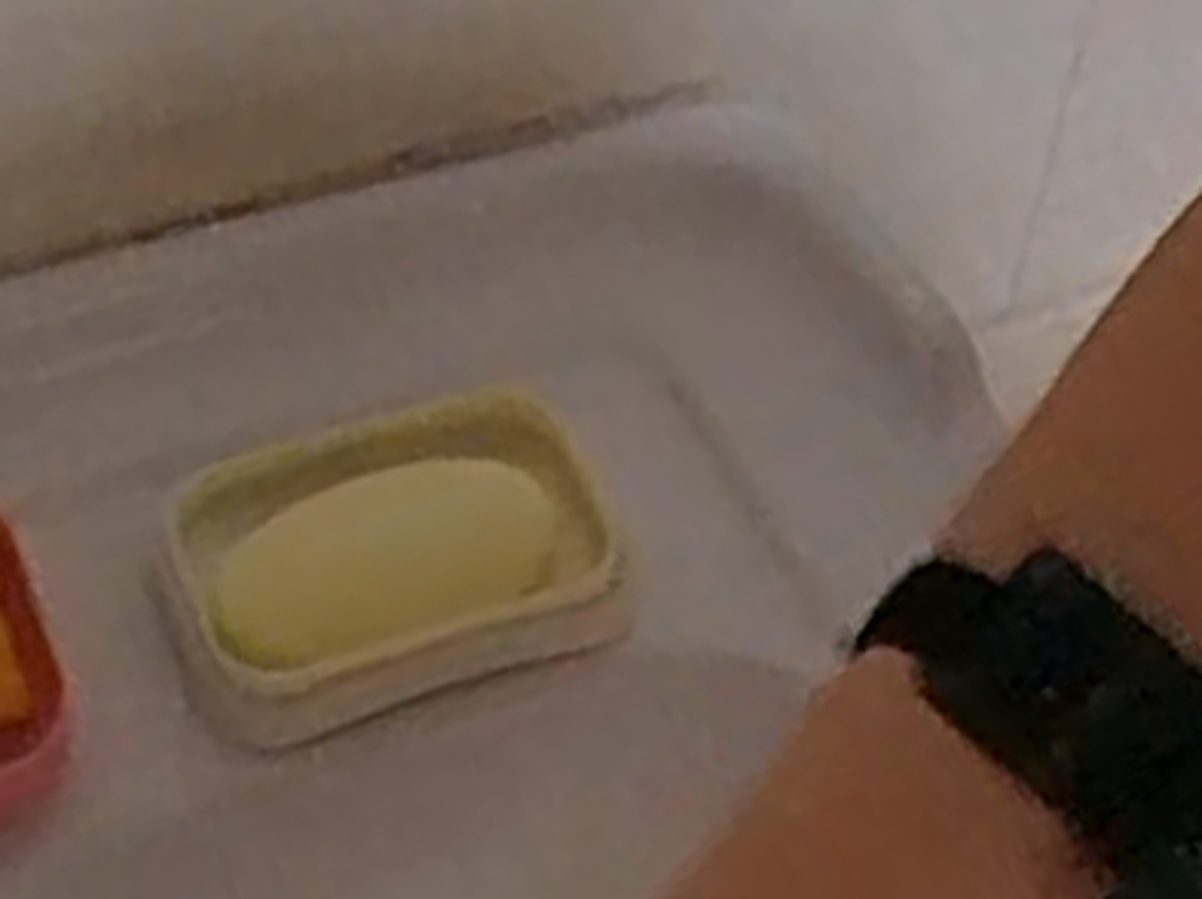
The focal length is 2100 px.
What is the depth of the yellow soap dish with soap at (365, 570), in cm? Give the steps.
Opposite edges: (171, 636), (605, 498)
Actual size ≈ 12.2 cm
Size in the image = √((605 − 171)² + (636 − 498)²) = 455 px
Depth = focal length × actual size ÷ size in the image = 2100 × 12.2 ÷ 455 = 56.3 cm
